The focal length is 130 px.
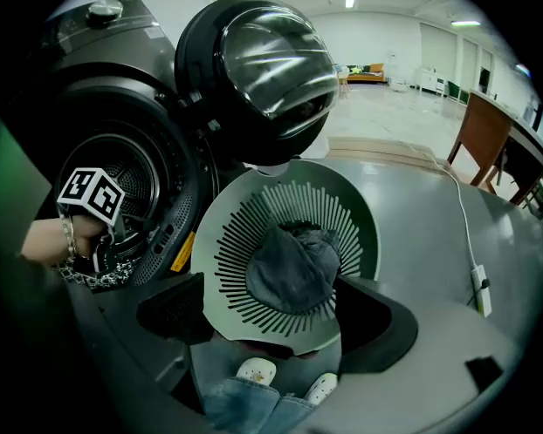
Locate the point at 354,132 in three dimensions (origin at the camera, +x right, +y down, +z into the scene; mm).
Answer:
(941, -937, 1185)

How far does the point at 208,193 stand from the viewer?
0.979ft

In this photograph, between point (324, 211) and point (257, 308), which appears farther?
point (324, 211)

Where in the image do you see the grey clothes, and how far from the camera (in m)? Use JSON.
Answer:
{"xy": [292, 267], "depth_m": 0.320}

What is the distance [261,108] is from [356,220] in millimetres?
265

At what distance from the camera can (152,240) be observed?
0.239 m

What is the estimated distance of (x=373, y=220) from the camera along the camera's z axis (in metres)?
0.155

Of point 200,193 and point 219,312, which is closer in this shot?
point 219,312

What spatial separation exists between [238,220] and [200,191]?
13.1 cm

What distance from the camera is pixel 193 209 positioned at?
0.906 feet

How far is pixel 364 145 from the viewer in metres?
0.809

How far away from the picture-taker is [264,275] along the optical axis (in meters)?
0.353

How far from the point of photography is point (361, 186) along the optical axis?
509 millimetres

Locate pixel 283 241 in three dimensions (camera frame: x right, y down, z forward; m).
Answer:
(0.035, 0.073, 0.383)

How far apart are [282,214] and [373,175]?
1.577 feet

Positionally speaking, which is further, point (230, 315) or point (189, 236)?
point (189, 236)

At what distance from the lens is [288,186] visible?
0.345 meters

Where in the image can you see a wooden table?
(486, 133)

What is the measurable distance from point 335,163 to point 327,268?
1.876 feet
